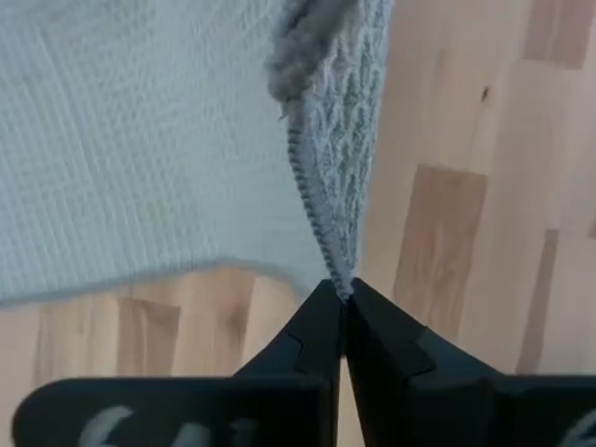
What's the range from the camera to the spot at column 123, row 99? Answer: 0.236 m
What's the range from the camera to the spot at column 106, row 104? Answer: 0.238 m
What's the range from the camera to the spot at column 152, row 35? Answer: 0.232 m
